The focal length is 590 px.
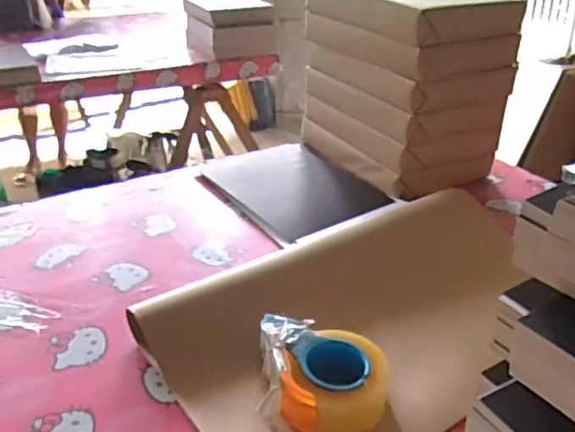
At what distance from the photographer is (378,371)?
2.199 ft

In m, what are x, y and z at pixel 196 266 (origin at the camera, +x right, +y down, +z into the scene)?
(-0.148, 0.082, 0.968)

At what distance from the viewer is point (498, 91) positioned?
3.772 feet

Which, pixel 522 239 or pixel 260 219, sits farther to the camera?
pixel 260 219

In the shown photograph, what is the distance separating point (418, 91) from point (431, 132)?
0.289 feet

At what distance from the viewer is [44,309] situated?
2.842 feet

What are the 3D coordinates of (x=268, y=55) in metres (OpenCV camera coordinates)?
(-0.075, -0.623, 2.272)

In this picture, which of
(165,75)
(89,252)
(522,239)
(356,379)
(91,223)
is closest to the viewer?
(522,239)

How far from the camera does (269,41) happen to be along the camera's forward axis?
2283 millimetres

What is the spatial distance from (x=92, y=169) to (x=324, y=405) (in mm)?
1991

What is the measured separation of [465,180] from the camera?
1209 millimetres

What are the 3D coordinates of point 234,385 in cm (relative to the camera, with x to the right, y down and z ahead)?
(-6.5, 20.9, 72.8)

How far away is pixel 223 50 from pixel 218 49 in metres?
0.022

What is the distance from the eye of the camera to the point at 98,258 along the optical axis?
0.983 metres

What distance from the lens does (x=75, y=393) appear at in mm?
719

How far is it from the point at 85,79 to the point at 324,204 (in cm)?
119.9

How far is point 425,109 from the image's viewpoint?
3.486 feet

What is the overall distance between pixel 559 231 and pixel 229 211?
778 millimetres

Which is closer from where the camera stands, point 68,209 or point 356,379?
point 356,379

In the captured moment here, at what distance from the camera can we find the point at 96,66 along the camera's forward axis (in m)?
2.212

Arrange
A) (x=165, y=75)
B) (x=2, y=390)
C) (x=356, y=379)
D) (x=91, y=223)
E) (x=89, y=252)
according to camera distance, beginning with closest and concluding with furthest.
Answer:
(x=356, y=379) < (x=2, y=390) < (x=89, y=252) < (x=91, y=223) < (x=165, y=75)

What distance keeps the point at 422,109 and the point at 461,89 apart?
0.101 m
